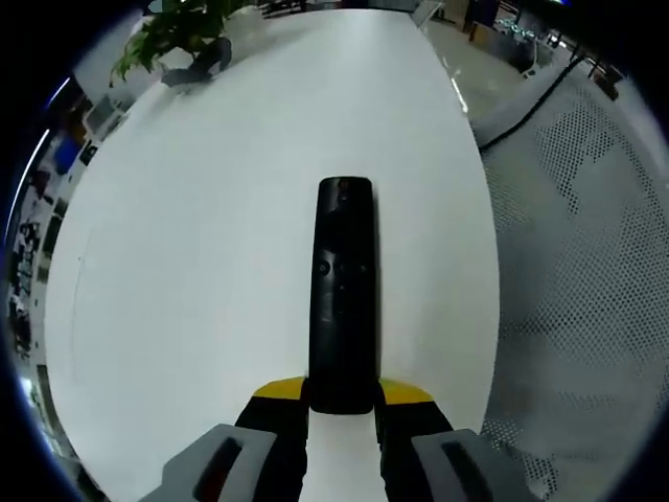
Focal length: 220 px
Estimate how far from the lens the long black remote at (342, 319) is. No need to be exact. Write numbers in words. Answer: One hundred fifteen millimetres.
Let's figure out how wide the long black remote at (342, 319) is. No need to be exact. Write numbers in words. Answer: Thirty-five millimetres.
